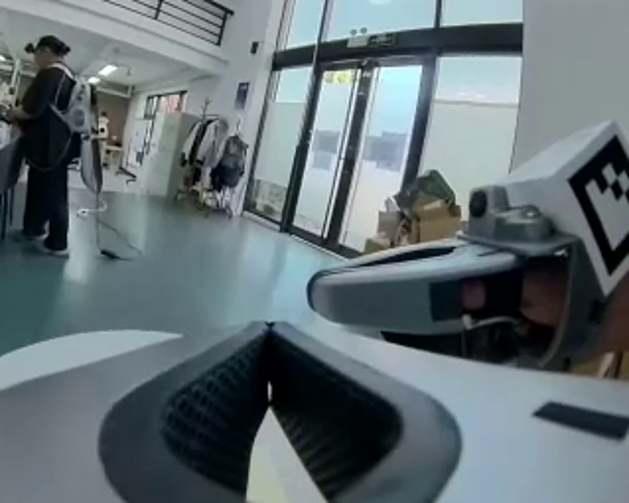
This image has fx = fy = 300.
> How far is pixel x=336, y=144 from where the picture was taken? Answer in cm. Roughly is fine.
344
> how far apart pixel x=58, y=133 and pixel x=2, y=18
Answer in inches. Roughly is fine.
134
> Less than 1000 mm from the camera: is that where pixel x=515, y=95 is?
No.
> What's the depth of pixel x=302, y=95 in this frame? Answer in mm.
3653
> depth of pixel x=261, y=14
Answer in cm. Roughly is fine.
347
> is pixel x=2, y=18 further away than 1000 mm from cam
Yes.
